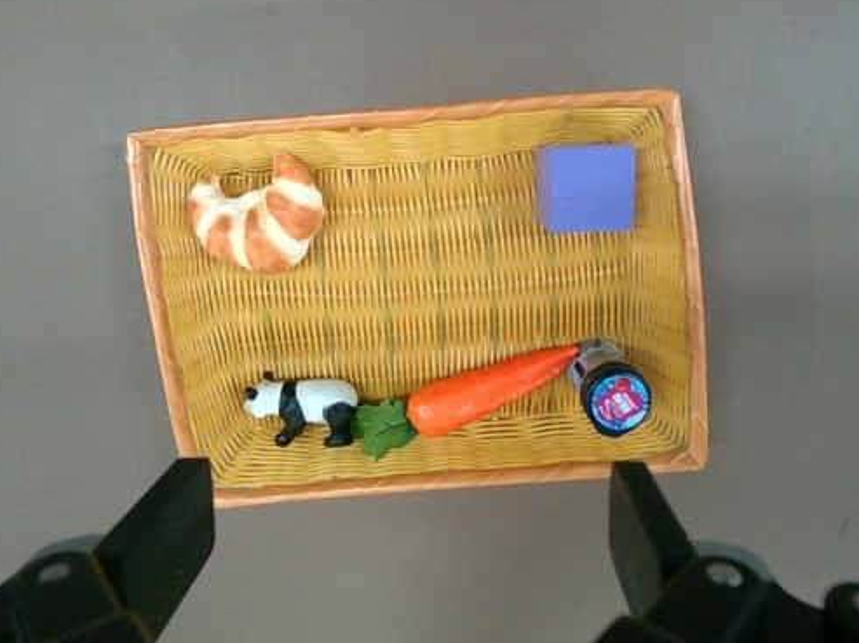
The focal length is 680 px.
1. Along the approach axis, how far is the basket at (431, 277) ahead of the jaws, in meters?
Approx. 0.384 meters.
